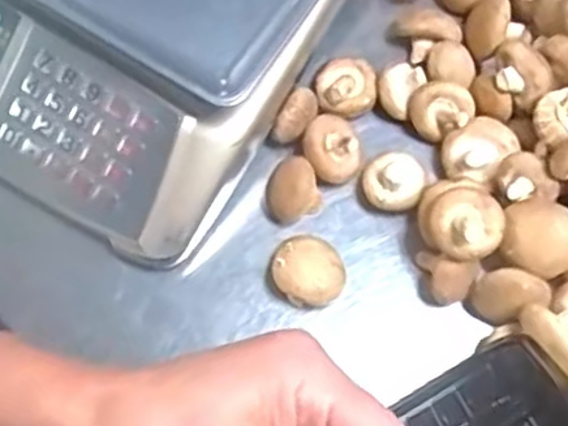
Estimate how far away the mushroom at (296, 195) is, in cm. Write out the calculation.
Edges: (291, 155), (291, 224)
Actual span ≈ 4.9 cm
Span in pixels = 224 − 155 = 69 px
Focal length ≈ 780 px
Depth = focal length × actual span ÷ span in pixels = 780 × 4.9 ÷ 69 = 55.4 cm
